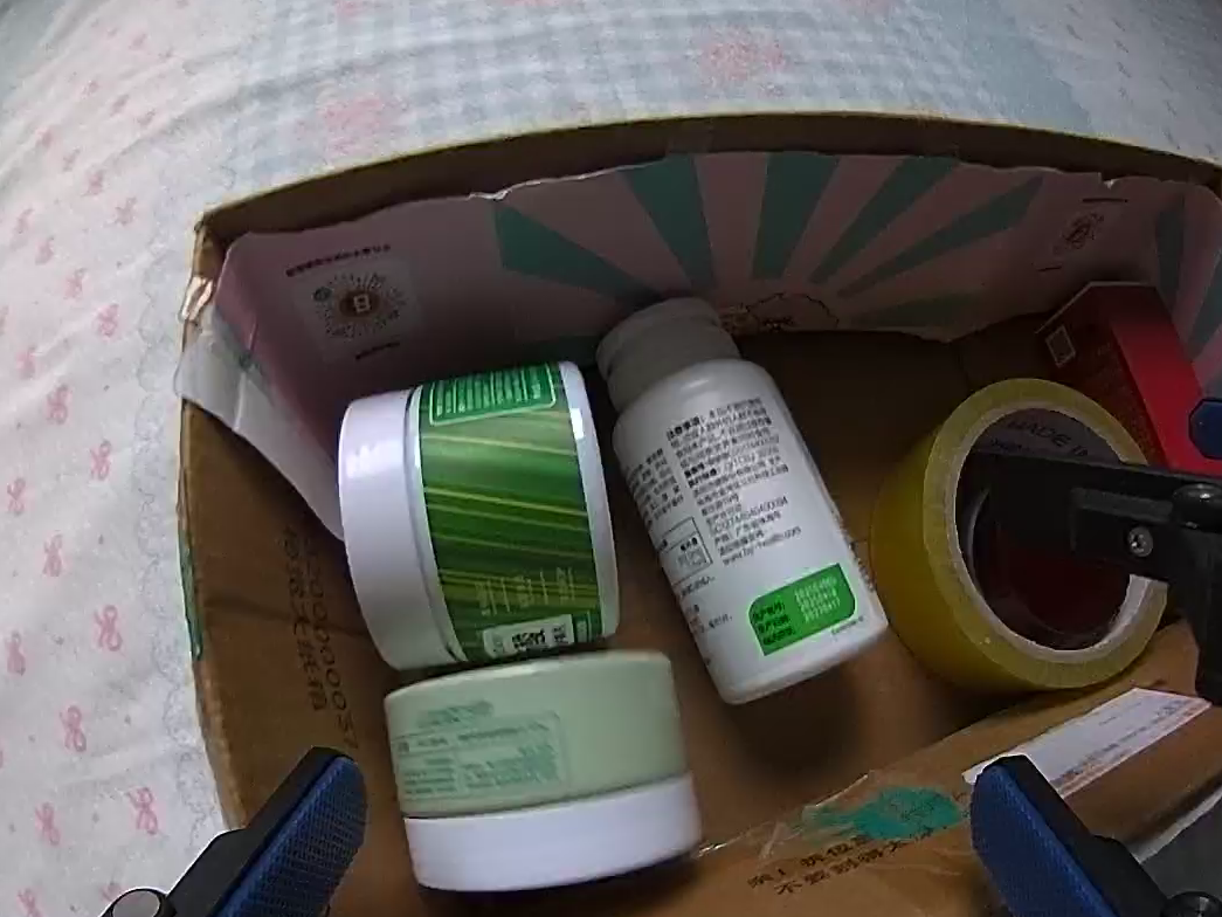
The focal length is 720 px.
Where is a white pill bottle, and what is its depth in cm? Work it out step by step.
Position in the image: (739, 516)
Endpoints: (646, 530), (810, 455)
Span in the image = √((810 − 646)² + (530 − 455)²) = 180 px
Actual span ≈ 4.2 cm
Distance from the camera = focal length × actual span / span in the image = 720 × 4.2 / 180 = 16.8 cm
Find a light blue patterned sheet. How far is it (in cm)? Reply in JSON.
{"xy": [167, 67], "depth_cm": 21.9}
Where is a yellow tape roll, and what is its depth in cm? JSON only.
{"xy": [940, 615], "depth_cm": 18.0}
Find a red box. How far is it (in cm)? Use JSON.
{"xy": [1116, 346], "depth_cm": 20.0}
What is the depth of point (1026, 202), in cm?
16.5
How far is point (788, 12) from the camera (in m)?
0.263
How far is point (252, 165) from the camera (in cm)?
21.2
